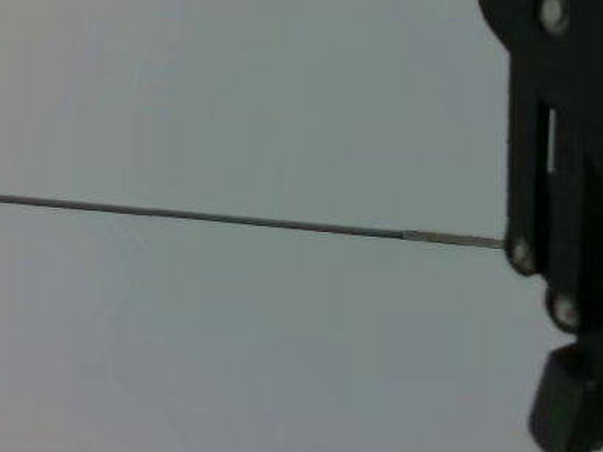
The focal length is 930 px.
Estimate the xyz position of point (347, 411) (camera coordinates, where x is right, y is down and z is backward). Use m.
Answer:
(0.018, 0.074, -0.375)

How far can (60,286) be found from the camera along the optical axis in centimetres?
38.3

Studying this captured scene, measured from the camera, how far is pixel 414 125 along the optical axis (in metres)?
0.397

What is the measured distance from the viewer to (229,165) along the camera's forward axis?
39.4 cm

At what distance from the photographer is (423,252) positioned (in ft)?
1.269

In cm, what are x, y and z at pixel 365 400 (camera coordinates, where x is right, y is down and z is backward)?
(2.5, 7.0, -37.5)

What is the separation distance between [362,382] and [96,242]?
0.407ft

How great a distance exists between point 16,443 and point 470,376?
183mm

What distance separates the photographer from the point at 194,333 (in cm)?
38.0

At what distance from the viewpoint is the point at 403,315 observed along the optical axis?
0.382 metres

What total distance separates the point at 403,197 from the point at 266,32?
0.308 ft

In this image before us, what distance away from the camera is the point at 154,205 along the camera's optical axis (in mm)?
390

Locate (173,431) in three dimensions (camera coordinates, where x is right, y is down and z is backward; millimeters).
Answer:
(-51, 82, -372)

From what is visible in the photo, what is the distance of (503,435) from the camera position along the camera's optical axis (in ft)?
1.227

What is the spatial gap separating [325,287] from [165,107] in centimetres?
10.4

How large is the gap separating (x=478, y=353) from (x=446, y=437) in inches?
1.39

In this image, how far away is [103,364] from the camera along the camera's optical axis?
0.377 m

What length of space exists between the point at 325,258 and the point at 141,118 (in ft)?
0.329
